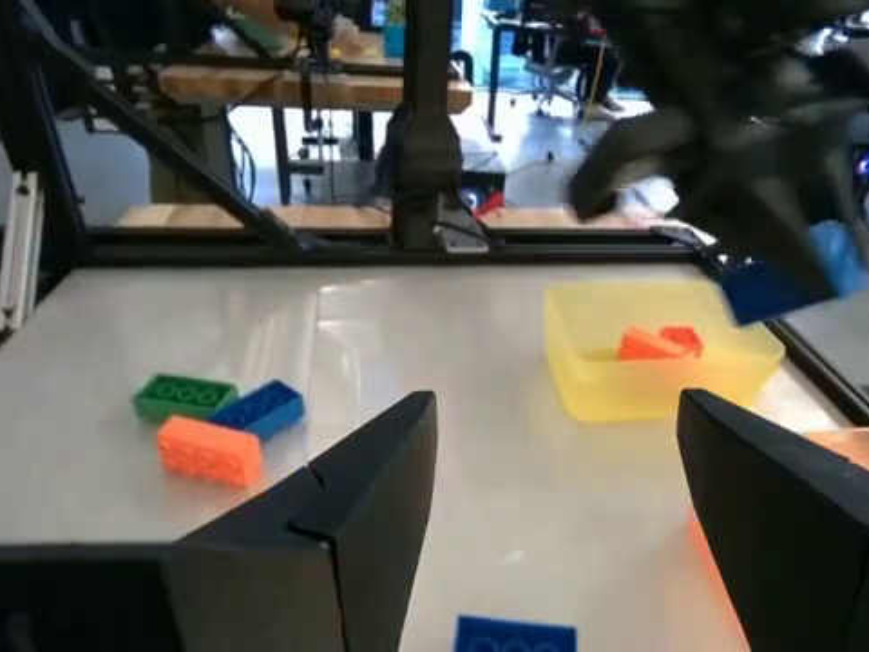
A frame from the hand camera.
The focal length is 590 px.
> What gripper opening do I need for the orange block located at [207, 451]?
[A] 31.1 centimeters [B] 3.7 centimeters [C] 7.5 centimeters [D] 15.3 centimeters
[B]
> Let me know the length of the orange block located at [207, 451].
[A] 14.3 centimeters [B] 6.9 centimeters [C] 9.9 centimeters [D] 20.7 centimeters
[B]
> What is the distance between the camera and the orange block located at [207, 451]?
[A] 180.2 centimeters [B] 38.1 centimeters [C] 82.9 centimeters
[B]
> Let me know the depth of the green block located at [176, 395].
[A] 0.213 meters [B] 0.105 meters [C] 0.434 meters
[C]
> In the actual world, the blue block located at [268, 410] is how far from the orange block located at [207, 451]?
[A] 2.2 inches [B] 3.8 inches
[A]
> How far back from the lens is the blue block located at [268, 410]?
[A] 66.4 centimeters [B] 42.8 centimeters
[B]
